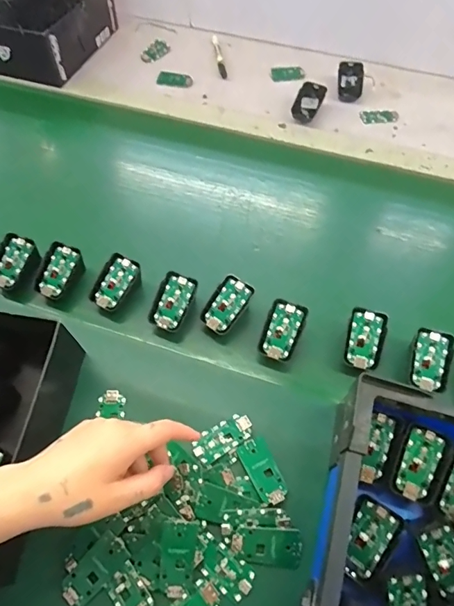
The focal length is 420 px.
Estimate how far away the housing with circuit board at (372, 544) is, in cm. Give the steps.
Edge pixels: (384, 507), (345, 574)
Physical size ≈ 6.8 cm
Size in the image = √((384 - 345)² + (574 - 507)²) = 78 px
Distance from the camera = focal length · physical size / size in the image = 420 · 6.8 / 78 = 36.6 cm
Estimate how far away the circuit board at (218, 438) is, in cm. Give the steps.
Edge pixels: (194, 457), (251, 421)
Physical size ≈ 7.0 cm
Size in the image = √((251 - 194)² + (457 - 421)²) = 67 px
Distance from the camera = focal length · physical size / size in the image = 420 · 7.0 / 67 = 43.9 cm
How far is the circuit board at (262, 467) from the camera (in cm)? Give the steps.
Edge pixels: (246, 441), (280, 503)
Physical size ≈ 7.1 cm
Size in the image = √((280 - 246)² + (503 - 441)²) = 71 px
Distance from the camera = focal length · physical size / size in the image = 420 · 7.1 / 71 = 42.0 cm
